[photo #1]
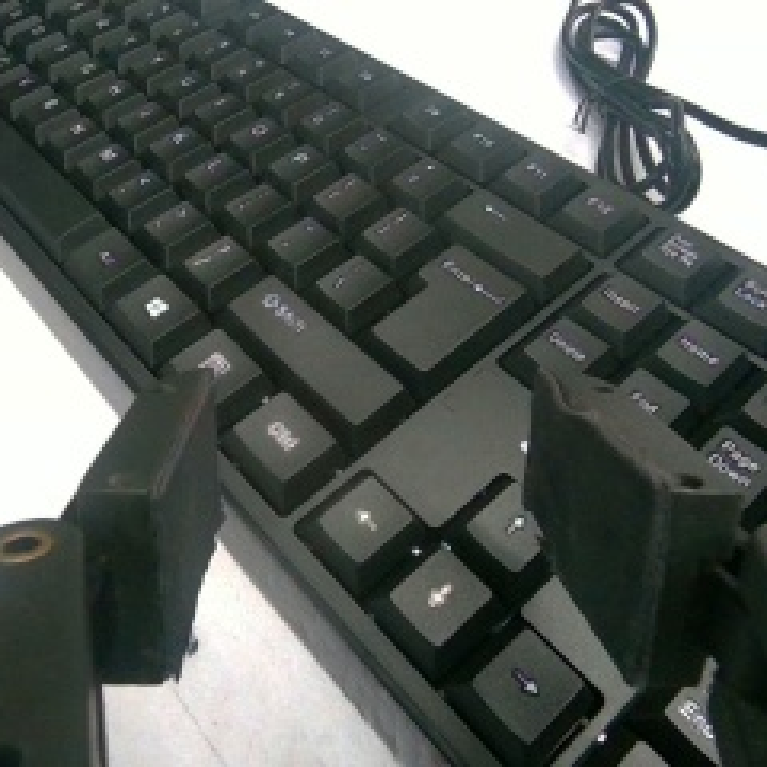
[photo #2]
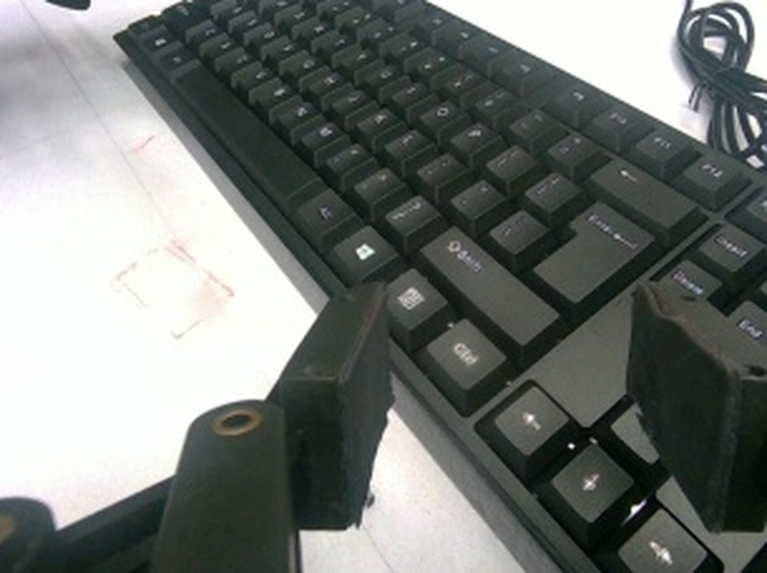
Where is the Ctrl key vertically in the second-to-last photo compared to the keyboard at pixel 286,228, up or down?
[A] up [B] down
[B]
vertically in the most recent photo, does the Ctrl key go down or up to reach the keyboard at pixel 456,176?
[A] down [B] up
[B]
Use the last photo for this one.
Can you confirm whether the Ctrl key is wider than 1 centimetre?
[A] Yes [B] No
[A]
